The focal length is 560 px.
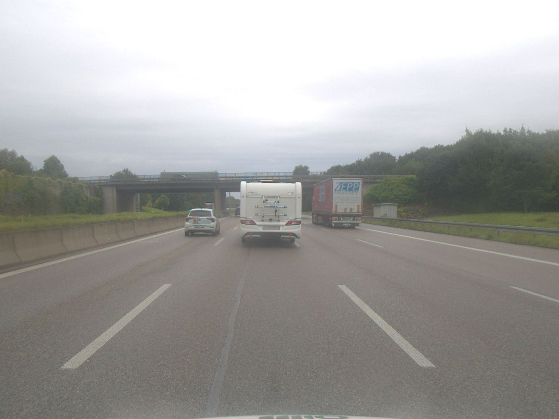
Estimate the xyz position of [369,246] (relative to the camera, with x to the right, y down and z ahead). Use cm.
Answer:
(380, 150, 2396)

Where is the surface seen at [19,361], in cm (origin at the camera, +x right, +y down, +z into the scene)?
(-261, 145, 563)

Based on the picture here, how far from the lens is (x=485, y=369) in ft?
18.0

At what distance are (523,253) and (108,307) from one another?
16.6 m

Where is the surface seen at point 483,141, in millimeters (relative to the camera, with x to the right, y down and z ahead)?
(27392, -8682, 76042)

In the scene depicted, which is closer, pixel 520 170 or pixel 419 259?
pixel 419 259

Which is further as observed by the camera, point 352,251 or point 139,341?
point 352,251

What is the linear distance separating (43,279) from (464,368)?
925 cm

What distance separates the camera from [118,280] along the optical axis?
11.8 metres

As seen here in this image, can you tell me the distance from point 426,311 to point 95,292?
5661 mm

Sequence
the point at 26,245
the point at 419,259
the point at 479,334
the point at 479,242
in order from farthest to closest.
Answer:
the point at 479,242 > the point at 419,259 > the point at 26,245 > the point at 479,334

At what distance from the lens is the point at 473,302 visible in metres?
9.49

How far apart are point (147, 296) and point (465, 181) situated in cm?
7176

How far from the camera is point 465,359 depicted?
19.2 feet

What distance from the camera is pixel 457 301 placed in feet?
32.1

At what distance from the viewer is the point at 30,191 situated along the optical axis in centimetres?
7841

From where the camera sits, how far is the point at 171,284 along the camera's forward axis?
11.2m

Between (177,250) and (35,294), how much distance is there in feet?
34.8

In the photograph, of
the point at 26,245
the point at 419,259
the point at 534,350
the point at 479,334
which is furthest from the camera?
the point at 419,259

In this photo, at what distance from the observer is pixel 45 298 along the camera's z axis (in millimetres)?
9345

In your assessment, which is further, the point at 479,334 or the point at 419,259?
the point at 419,259

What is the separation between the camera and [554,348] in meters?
6.35

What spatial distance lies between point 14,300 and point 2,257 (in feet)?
17.0
